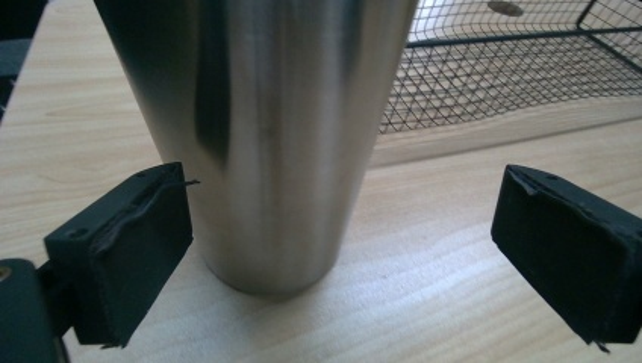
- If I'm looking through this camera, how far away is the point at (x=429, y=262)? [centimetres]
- 19.9 cm.
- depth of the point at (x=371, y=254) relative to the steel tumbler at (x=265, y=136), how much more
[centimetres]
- The point at (x=371, y=254) sits 10.6 cm further back.
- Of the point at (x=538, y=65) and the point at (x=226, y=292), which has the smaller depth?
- The point at (x=226, y=292) sits closer.
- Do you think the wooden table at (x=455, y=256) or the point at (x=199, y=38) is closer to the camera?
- Closer: the point at (x=199, y=38)
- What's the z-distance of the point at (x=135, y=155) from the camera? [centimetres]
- About 23.1 cm.
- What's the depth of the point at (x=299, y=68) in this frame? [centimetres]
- Roughly 7.9 cm.
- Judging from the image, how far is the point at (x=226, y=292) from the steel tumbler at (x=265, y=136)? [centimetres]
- It comes to 11.7 cm.
